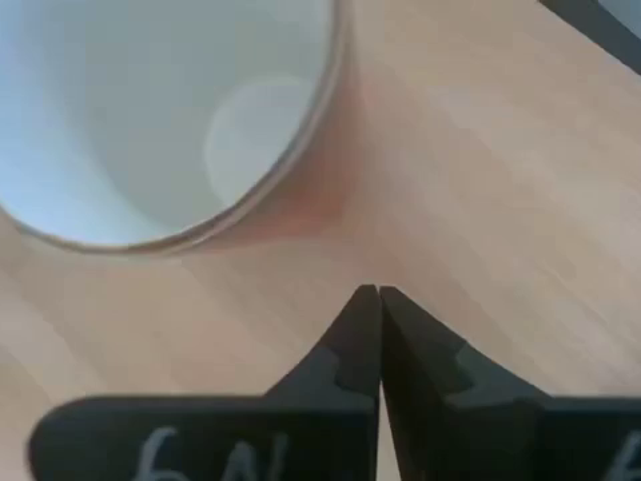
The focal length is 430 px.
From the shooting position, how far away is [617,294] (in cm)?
16.7

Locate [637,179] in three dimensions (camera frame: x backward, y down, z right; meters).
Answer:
(-0.167, -0.025, 0.128)

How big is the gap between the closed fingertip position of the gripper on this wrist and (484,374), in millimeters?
46

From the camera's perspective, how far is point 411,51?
189 millimetres

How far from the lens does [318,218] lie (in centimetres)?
19.6

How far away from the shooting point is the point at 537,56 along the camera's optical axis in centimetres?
17.6

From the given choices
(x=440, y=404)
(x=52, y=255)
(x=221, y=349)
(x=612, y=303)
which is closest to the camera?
(x=440, y=404)

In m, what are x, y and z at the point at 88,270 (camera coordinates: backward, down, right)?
(-0.391, 0.027, -0.205)

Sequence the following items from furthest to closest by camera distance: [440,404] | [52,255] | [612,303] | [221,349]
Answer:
[52,255] > [221,349] > [612,303] > [440,404]

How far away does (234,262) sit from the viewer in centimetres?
20.4

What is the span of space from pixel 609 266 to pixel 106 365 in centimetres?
38.4

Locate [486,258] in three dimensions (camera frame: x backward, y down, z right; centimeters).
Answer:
(-17.9, 0.8, 7.1)

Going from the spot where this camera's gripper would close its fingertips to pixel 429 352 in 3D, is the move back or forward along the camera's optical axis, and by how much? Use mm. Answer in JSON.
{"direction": "back", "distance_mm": 37}

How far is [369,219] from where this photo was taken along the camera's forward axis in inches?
7.52

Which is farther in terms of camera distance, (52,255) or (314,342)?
(52,255)

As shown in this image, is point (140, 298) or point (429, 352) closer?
point (429, 352)

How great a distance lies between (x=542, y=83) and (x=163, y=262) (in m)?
0.314

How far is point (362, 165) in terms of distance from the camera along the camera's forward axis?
7.58 inches

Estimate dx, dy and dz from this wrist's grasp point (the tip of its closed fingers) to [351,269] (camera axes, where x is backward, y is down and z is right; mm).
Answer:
(-84, -6, -2)

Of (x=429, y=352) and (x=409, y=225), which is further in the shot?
(x=409, y=225)

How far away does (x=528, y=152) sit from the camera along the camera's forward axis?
177 mm

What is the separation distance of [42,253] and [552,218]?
16.40 inches

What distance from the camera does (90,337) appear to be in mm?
387

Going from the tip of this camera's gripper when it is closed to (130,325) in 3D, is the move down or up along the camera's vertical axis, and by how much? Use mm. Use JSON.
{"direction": "down", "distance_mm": 55}

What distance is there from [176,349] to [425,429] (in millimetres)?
338

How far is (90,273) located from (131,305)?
0.050 m

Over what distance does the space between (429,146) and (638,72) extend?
0.300ft
